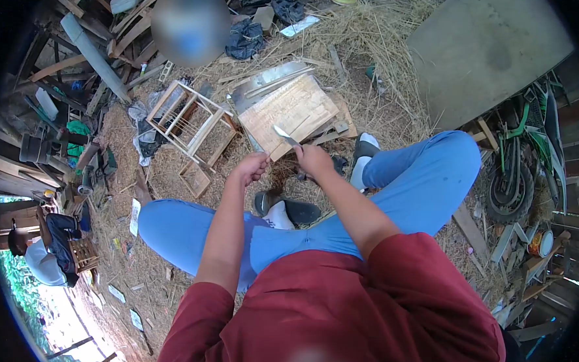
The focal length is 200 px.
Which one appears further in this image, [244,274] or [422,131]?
[422,131]

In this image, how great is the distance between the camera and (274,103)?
0.62 metres

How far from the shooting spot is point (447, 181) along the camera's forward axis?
1.032ft

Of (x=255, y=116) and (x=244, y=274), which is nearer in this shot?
(x=244, y=274)

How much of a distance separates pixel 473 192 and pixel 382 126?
65.1cm

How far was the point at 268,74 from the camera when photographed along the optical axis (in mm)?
673

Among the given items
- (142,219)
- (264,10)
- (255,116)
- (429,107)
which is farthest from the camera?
(264,10)

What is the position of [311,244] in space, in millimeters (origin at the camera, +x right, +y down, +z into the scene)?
(48, 141, 431)

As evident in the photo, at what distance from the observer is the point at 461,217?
730 millimetres

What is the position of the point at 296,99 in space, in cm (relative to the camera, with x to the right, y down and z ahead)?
(2.3, -27.3, 63.3)

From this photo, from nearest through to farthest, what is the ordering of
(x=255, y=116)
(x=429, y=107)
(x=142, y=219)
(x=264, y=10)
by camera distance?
(x=142, y=219), (x=255, y=116), (x=429, y=107), (x=264, y=10)

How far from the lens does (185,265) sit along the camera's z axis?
1.364 feet

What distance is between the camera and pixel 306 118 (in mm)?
631

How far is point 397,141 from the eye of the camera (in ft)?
2.65

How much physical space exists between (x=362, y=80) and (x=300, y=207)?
68.3 centimetres

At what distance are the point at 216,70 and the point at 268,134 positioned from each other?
0.65m

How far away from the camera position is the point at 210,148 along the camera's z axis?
2.971 ft

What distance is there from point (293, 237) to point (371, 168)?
15.07 inches

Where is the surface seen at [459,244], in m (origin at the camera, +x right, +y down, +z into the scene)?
(0.896, 0.342, 0.735)

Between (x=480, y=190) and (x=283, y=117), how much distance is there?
43.47 inches

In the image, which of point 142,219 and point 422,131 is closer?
point 142,219

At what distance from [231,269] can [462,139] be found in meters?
0.55

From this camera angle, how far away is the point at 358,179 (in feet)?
2.38
